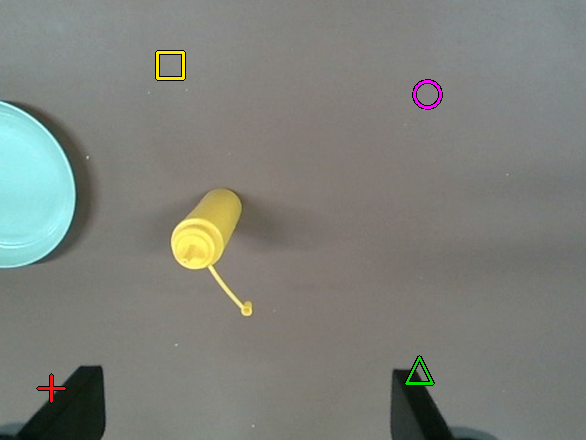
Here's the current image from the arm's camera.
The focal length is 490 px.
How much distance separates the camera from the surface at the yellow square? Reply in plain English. I'd estimate 52.9cm.
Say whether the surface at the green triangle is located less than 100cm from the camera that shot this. Yes.
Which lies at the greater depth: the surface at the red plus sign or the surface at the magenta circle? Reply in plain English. The surface at the red plus sign, I'd say.
